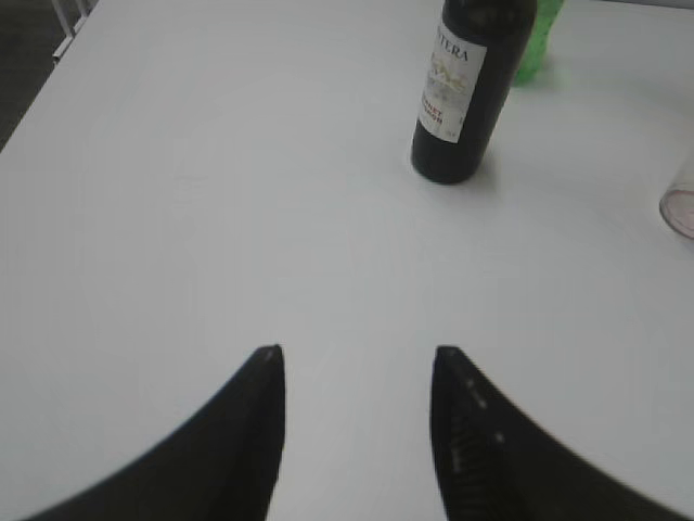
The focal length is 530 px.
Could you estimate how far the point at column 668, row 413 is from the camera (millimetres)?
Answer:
about 333 millimetres
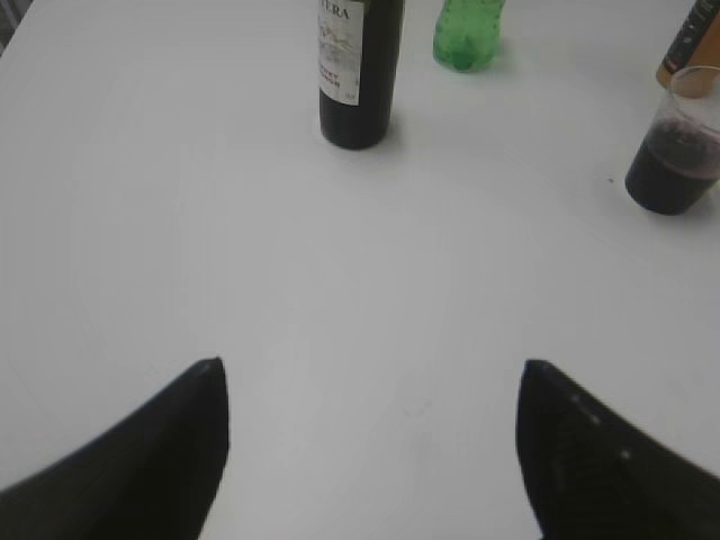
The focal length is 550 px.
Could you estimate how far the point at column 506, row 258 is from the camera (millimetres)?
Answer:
about 397 millimetres
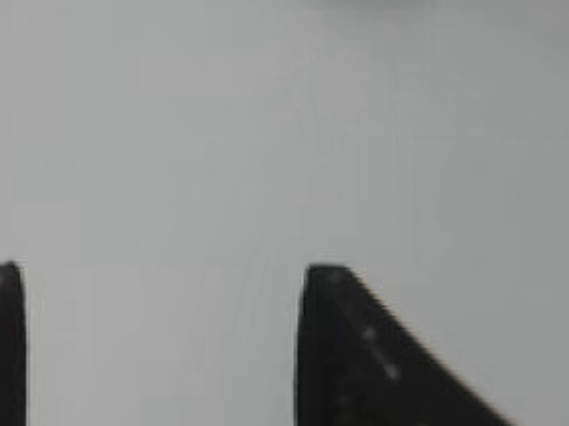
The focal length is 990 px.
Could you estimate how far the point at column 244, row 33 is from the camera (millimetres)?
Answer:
about 409 millimetres
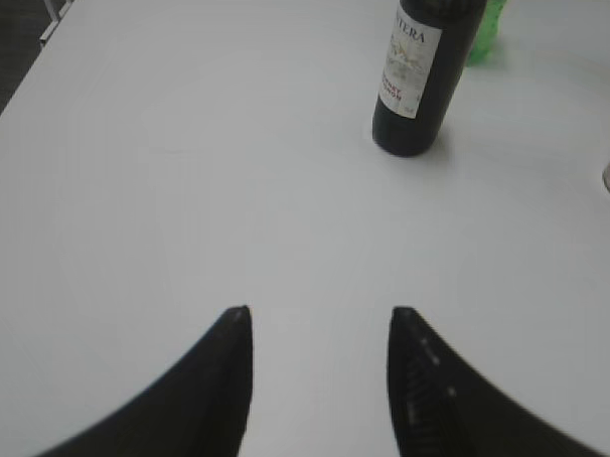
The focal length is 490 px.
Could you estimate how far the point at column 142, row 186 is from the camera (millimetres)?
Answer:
about 407 millimetres
